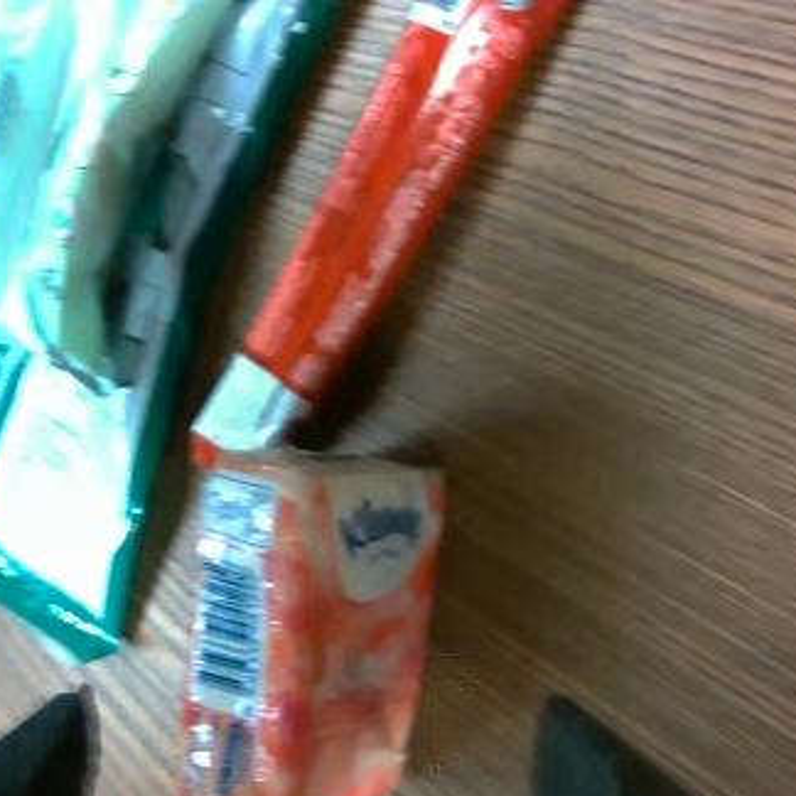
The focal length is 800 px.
Would pushing the pale green packet near x=23, y=504 to the right, as seen from the camera, move it toward the orange packet near x=318, y=541?
Answer:
yes
Leave the leftmost of the two items and take the other. Which one gets taken, the orange packet near x=318, y=541 or the pale green packet near x=23, y=504?
Answer:
the orange packet
If the orange packet near x=318, y=541 were picked up and set down right beside the pale green packet near x=23, y=504, would it have moved mostly toward the camera or away from the camera?
Answer:
away from the camera
Would the pale green packet near x=23, y=504 need a longer hook than the orange packet near x=318, y=541 to pull it in to the camera?
Answer:
yes
